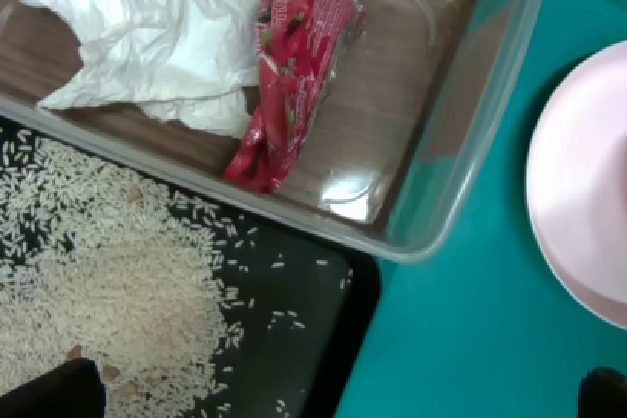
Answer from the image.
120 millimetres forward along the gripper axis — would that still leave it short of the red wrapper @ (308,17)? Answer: yes
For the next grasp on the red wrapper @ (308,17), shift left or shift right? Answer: Left, I think.
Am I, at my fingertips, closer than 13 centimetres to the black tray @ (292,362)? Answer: no
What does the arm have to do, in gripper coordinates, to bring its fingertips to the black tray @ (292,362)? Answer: You'd move 31 millimetres left, 141 millimetres down and 158 millimetres forward.
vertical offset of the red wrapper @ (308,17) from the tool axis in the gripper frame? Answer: Go 49 millimetres up.
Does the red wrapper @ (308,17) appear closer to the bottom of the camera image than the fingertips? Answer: No.
